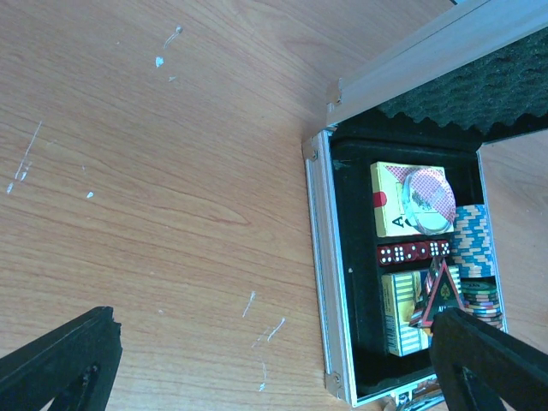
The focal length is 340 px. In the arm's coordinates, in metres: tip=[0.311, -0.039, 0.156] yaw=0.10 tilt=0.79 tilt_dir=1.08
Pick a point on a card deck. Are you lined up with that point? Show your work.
Card deck: pixel (390, 187)
Going straight down, the gripper lands at: (168, 297)
Gap right in the picture ≈ 0.178 m
Gap up in the picture ≈ 0.089 m
Picture right, in the arm's axes = (cos(yaw), sin(yaw)) = (cos(0.10), sin(0.10)) = (0.995, 0.100)
Picture up, in the arm's axes = (-sin(yaw), cos(yaw)) = (-0.100, 0.995)
Move = gap right × picture right + gap up × picture up = 0.178 × (0.995, 0.100) + 0.089 × (-0.100, 0.995) = (0.168, 0.106) m
New position = tip + move = (0.311, -0.039) + (0.168, 0.106) = (0.479, 0.067) m
Length of the move = √(0.168² + 0.106²) = 0.199 m
Lined up (within 0.02 m)? 0.199 ≥ 0.02, so no
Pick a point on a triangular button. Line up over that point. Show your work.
Triangular button: pixel (437, 296)
Going straight down, the gripper lands at: (168, 297)
Gap right in the picture ≈ 0.212 m
Gap up in the picture ≈ -0.004 m
Picture right, in the arm's axes = (cos(yaw), sin(yaw)) = (cos(0.10), sin(0.10)) = (0.995, 0.100)
Picture up, in the arm's axes = (-sin(yaw), cos(yaw)) = (-0.100, 0.995)
Move = gap right × picture right + gap up × picture up = 0.212 × (0.995, 0.100) + (-0.004) × (-0.100, 0.995) = (0.211, 0.017) m
New position = tip + move = (0.311, -0.039) + (0.211, 0.017) = (0.522, -0.022) m
Length of the move = √(0.211² + 0.017²) = 0.212 m
Already lined up (within 0.02 m)? 0.212 ≥ 0.02, so no
